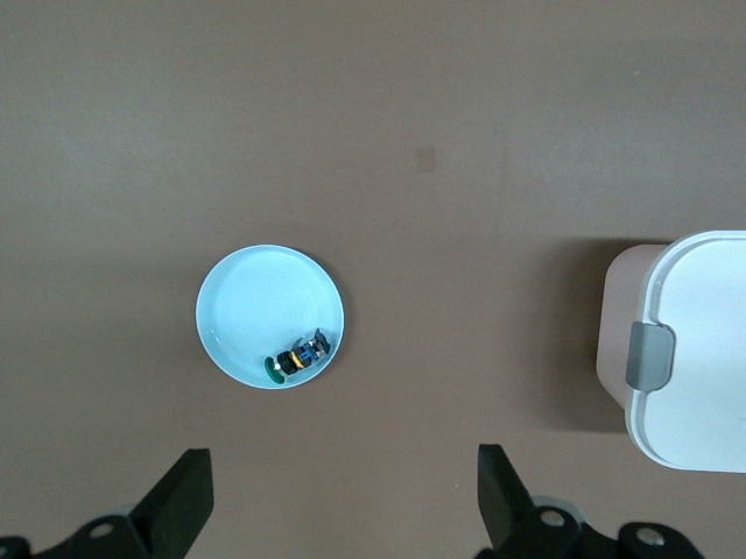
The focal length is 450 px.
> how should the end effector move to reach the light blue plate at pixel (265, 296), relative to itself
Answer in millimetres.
Should be 132 millimetres left, 11 millimetres up and 410 millimetres forward.
